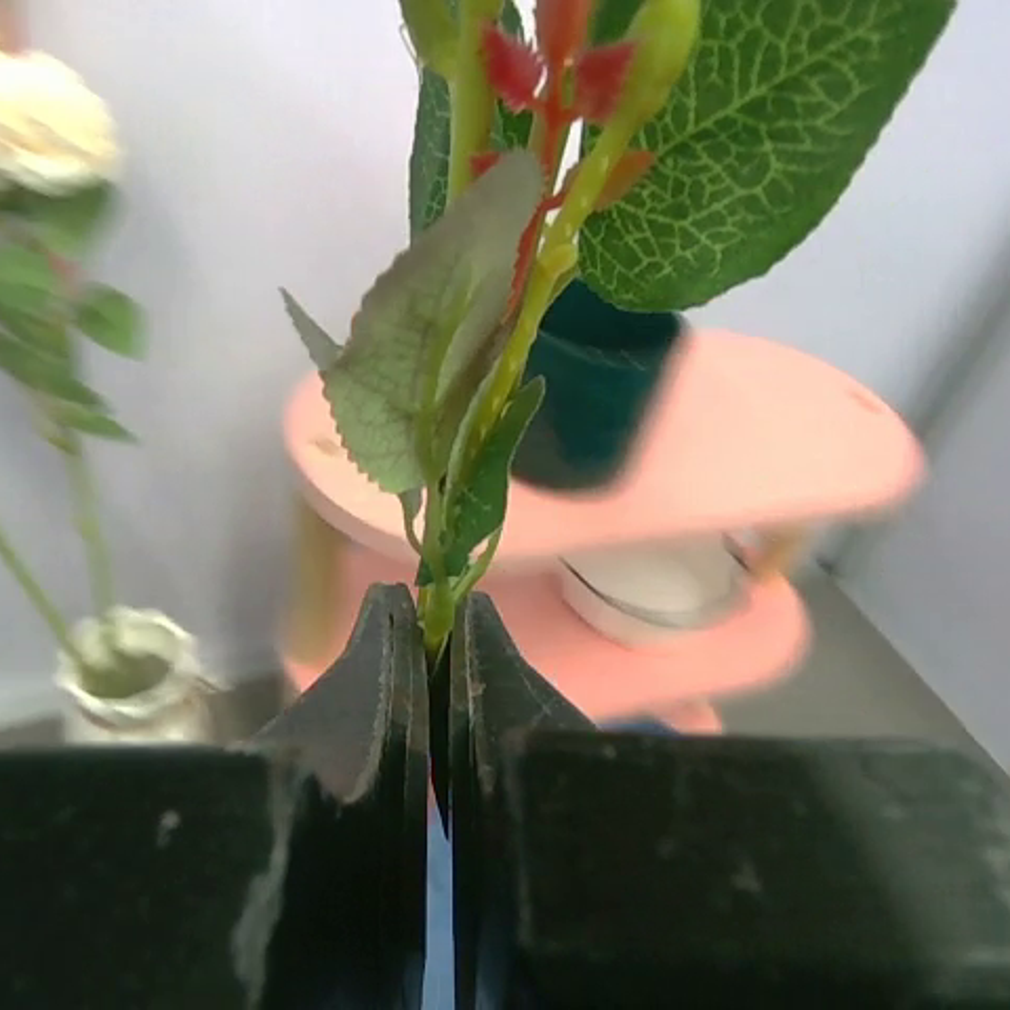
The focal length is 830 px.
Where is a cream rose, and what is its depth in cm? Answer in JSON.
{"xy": [19, 120], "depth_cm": 34.9}
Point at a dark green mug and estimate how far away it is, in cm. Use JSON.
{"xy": [600, 394], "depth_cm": 38.0}
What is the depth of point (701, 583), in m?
0.586
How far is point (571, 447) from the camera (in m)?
0.402
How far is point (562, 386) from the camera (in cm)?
38.0
